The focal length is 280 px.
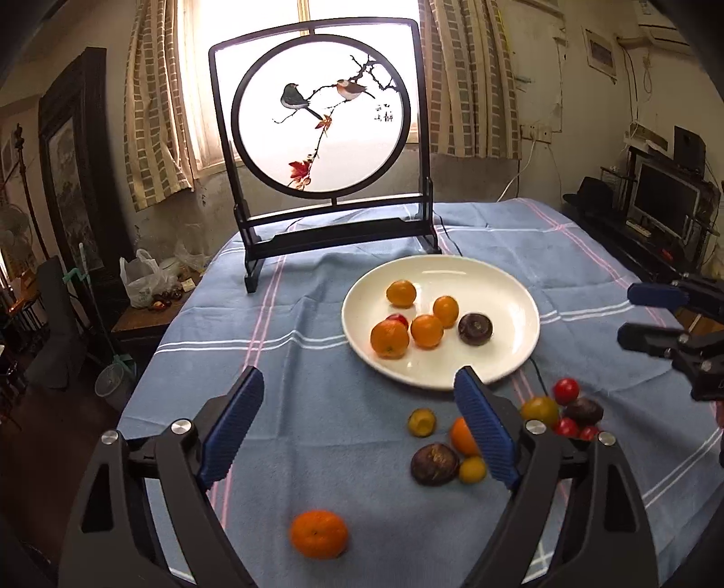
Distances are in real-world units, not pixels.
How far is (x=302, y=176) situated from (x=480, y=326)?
364mm

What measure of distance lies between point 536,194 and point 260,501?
1.492m

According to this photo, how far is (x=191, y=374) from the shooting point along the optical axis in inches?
12.21

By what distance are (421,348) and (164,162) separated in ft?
3.699

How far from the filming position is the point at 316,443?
23.7cm

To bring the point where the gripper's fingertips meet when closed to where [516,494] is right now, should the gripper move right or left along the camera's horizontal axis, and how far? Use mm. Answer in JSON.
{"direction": "right", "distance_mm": 38}

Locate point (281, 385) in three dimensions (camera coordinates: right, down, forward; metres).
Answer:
(-0.084, 0.097, 0.288)

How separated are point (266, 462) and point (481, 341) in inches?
10.54

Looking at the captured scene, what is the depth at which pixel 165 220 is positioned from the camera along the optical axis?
111.9 cm

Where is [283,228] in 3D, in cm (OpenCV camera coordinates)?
(-18.5, -17.0, 65.5)

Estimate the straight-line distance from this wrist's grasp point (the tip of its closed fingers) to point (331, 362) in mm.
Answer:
198

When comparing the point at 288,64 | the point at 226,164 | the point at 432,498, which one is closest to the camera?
the point at 432,498

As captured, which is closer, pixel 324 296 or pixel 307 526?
pixel 307 526

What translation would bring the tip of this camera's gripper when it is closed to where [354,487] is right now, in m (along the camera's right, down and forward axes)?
(-0.003, 0.130, 0.070)

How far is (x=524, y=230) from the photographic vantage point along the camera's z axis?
57.0 cm

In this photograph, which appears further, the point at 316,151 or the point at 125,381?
the point at 125,381

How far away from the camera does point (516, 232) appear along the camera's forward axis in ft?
1.842

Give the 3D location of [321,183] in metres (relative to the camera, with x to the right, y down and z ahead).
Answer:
(-0.062, -0.197, 0.451)

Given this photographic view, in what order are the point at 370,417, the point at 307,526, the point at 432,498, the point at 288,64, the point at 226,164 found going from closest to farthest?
the point at 307,526, the point at 432,498, the point at 370,417, the point at 288,64, the point at 226,164

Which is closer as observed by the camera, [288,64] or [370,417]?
[370,417]

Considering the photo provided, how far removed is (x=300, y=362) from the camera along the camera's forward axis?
323mm

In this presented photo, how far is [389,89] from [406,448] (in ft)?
1.681

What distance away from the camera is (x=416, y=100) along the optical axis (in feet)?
1.281

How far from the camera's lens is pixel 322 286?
1.465 ft

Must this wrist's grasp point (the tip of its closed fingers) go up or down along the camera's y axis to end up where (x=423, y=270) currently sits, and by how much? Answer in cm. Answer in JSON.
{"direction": "up", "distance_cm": 7.7}

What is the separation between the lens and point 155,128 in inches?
29.32

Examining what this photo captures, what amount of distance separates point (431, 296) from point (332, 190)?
0.248m
